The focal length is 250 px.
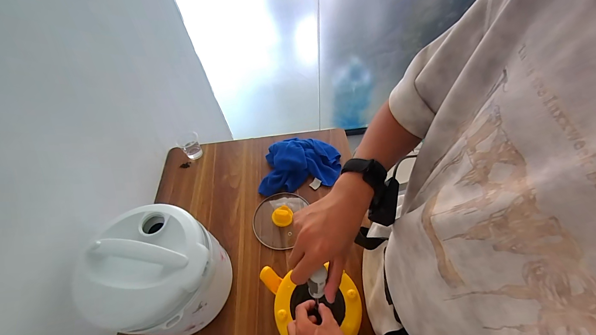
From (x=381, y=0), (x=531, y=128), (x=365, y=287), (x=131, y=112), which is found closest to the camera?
(x=531, y=128)

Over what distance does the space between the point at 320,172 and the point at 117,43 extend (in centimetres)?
116.7

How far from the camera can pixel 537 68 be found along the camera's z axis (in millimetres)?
190

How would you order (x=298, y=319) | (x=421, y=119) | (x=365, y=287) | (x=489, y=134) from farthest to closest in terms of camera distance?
(x=365, y=287)
(x=298, y=319)
(x=421, y=119)
(x=489, y=134)

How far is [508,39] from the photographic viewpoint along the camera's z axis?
22.1 cm

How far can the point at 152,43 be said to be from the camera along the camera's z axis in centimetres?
122.3

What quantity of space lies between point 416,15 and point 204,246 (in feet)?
4.543

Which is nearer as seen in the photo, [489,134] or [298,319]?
[489,134]

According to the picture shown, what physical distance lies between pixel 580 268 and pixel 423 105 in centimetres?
24.0

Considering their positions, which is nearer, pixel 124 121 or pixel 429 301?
pixel 429 301

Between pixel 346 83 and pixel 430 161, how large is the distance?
135.6 cm

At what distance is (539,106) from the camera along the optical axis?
0.599 ft

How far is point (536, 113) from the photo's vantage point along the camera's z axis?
184 millimetres

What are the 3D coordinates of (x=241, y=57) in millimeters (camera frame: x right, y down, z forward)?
(-323, -630, 1452)

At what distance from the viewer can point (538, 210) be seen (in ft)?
0.563

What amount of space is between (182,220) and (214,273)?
0.379ft

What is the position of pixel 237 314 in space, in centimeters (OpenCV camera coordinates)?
(-13.6, 32.8, 56.7)

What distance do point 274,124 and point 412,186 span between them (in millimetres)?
1669

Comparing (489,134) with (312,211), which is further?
(312,211)

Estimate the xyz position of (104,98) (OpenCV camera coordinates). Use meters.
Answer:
(-1.038, -0.370, 1.359)

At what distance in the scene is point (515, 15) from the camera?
0.210 m

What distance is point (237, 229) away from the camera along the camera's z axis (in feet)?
2.218

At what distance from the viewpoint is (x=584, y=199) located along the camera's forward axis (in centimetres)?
15.1
